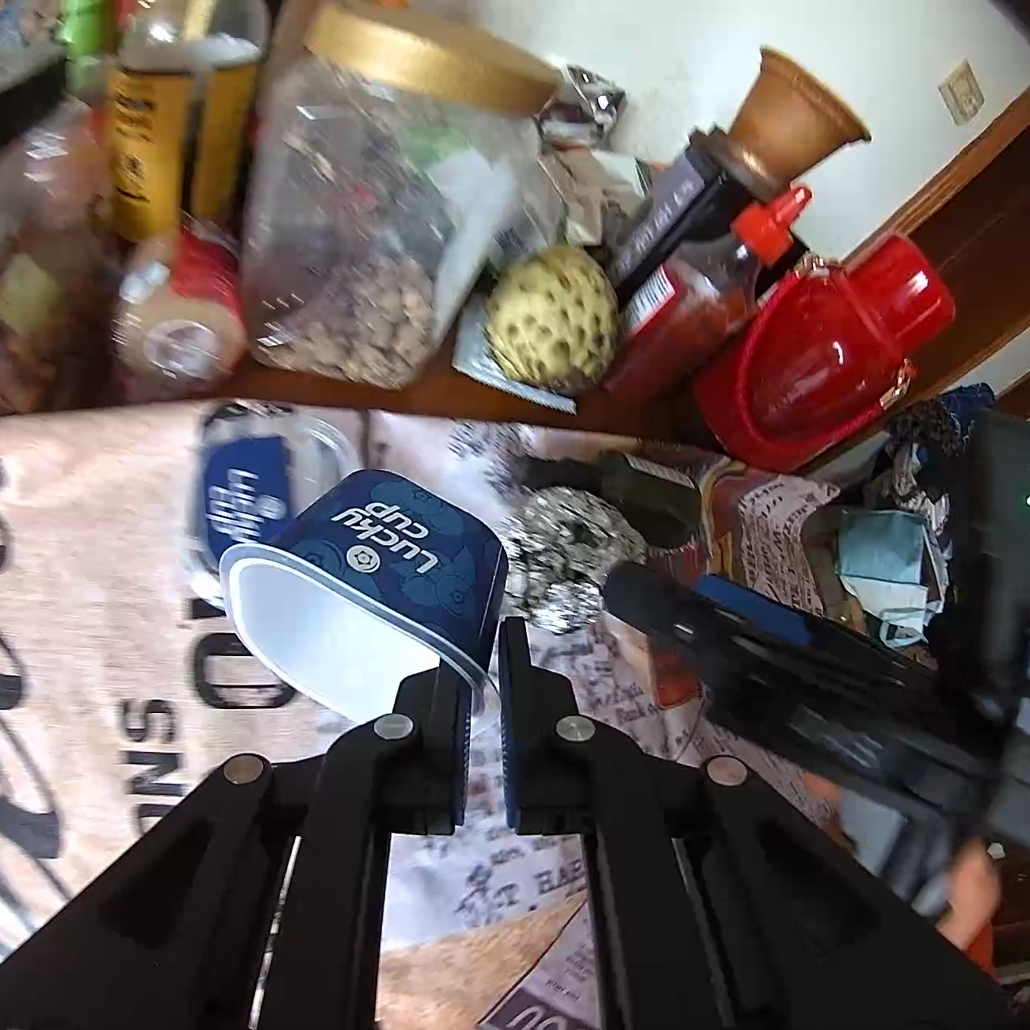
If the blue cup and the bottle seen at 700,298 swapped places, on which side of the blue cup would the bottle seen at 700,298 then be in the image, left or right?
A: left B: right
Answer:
A
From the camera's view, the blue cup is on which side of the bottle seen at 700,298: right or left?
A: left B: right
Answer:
A
